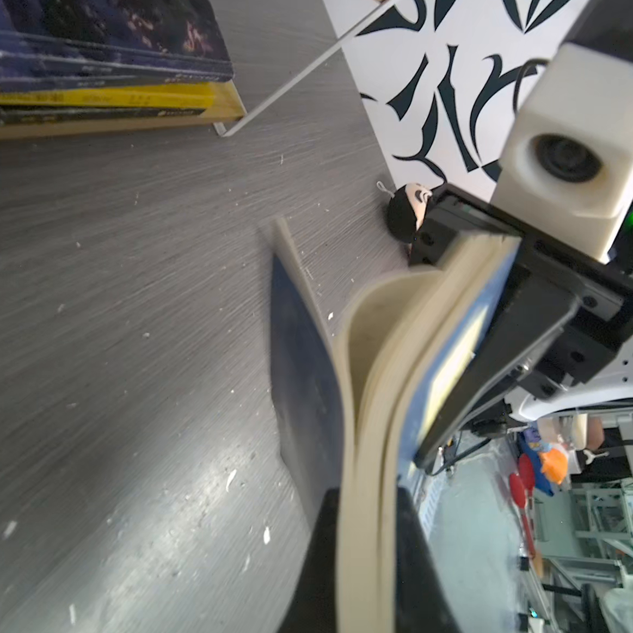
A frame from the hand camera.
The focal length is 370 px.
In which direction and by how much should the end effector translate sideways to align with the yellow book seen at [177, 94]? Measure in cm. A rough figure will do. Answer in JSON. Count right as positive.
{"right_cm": -13}

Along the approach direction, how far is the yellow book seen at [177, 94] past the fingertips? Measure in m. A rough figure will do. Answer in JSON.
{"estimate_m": 0.24}

